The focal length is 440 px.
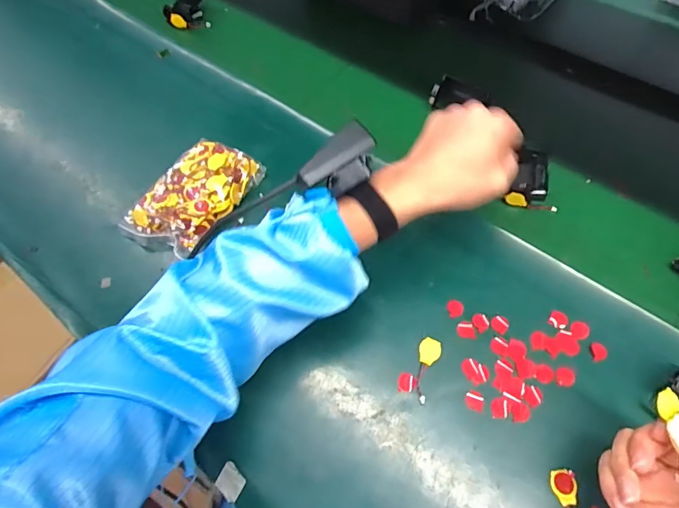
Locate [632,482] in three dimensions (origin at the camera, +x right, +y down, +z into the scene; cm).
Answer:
(19.3, 14.8, 30.1)

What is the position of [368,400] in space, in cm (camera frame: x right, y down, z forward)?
(2.8, 13.0, 41.7)

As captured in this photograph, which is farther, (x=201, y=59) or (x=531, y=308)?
(x=201, y=59)

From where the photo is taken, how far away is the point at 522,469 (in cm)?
38.6

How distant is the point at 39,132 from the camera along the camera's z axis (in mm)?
587

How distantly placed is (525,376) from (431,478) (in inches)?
4.77

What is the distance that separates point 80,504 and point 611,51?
889 millimetres

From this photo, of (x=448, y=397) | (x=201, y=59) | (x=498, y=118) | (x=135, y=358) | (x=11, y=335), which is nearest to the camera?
(x=135, y=358)

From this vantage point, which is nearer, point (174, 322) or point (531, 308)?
point (174, 322)

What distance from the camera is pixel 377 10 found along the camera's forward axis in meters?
0.666

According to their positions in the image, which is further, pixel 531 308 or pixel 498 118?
pixel 531 308

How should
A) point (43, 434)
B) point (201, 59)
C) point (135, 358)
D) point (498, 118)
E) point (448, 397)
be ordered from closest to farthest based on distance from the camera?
point (43, 434) → point (135, 358) → point (498, 118) → point (448, 397) → point (201, 59)

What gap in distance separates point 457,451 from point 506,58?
1.771ft

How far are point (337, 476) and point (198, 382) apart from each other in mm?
147

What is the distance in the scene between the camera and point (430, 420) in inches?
15.99

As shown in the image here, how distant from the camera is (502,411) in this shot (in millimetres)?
402

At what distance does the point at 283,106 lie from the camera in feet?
1.834

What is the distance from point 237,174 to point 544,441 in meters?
0.402

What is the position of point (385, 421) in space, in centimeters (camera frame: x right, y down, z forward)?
(4.2, 14.6, 40.8)

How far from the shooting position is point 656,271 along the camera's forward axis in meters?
0.458

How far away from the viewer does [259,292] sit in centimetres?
33.3

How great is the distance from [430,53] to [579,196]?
1.090 feet

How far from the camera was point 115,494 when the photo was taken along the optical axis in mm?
263
